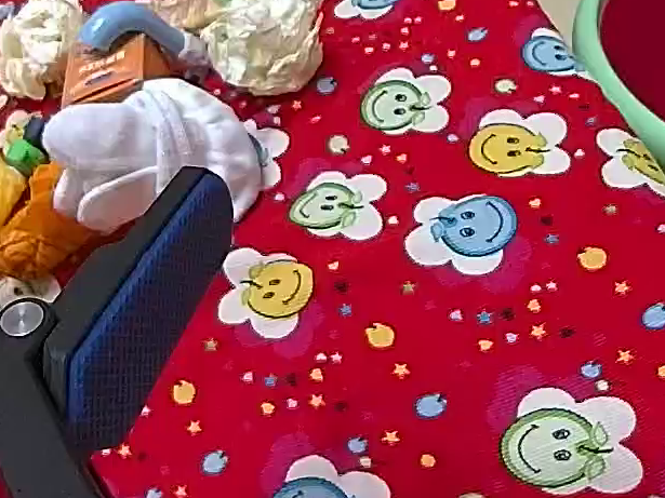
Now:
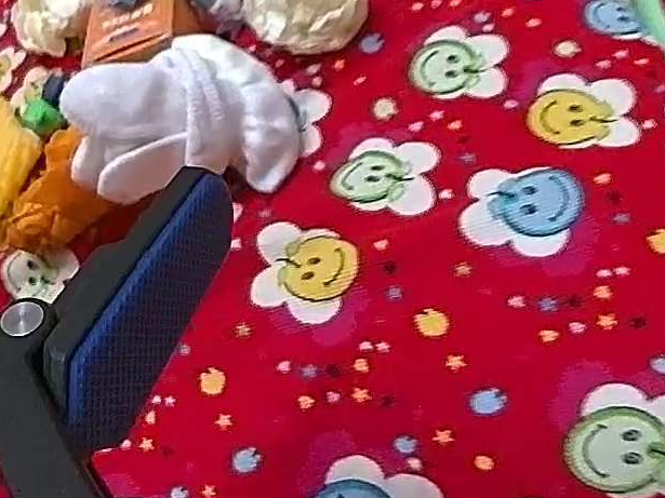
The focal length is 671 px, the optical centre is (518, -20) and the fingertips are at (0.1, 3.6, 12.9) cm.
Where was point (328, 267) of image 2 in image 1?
[286, 287]
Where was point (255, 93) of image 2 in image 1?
[219, 131]
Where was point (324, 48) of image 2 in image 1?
[283, 89]
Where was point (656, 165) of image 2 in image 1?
[586, 190]
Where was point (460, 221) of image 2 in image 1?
[405, 244]
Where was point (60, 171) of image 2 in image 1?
[42, 201]
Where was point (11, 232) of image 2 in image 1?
out of view
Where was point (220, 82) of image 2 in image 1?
[186, 121]
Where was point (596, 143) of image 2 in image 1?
[530, 171]
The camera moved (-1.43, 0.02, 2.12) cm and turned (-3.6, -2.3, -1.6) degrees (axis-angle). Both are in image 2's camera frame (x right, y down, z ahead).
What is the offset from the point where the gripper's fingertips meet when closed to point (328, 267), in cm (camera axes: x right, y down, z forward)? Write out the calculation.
Same point in image 1: (286, 287)
Lens distortion: too large to triangulate
Depth: about 19.4 cm
Right of the camera: about -6.1 cm
Down from the camera: about 9.2 cm
Offset = (right, down, depth) - fingertips = (-6.1, 9.2, 19.4) - (0.1, 3.6, 12.9) = (-6.2, 5.6, 6.5) cm
If I closed now, would that point be between the fingertips? no
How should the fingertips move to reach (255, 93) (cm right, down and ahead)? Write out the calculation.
Same point in image 1: (219, 131)
Lens distortion: too large to triangulate
Depth: about 21.6 cm
Right of the camera: about -9.0 cm
Down from the camera: about 3.9 cm
Offset = (right, down, depth) - fingertips = (-9.0, 3.9, 21.6) - (0.1, 3.6, 12.9) = (-9.1, 0.3, 8.7) cm
If I closed now, would that point be between the fingertips? no
